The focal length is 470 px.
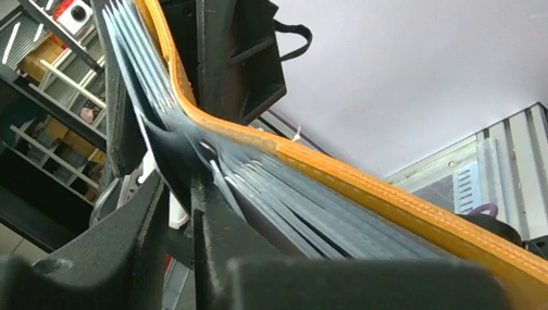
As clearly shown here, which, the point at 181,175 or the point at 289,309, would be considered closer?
the point at 289,309

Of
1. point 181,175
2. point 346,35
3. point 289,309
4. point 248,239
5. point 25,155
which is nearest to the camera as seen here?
point 289,309

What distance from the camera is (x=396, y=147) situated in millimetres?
784

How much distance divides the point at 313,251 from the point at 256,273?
78 mm

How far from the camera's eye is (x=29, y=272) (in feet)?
0.122

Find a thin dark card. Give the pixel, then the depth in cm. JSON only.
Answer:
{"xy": [185, 148], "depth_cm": 13.2}

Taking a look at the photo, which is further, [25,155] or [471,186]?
[25,155]

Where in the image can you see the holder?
[397, 189]

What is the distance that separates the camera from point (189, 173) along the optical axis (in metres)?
0.134

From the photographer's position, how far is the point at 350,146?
0.806 metres

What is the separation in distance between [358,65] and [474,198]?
23.1 centimetres

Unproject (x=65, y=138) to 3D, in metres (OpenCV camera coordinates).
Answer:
(-2.004, -0.149, 4.279)

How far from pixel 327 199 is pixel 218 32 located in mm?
83

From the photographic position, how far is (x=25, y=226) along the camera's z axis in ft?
12.338

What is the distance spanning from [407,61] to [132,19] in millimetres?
568

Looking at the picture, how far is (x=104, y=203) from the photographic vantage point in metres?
0.595

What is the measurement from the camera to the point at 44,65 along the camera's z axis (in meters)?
3.969

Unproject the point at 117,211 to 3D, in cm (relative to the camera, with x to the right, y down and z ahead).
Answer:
(-3.4, 1.3, 10.1)

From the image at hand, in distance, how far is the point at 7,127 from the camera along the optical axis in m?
4.006
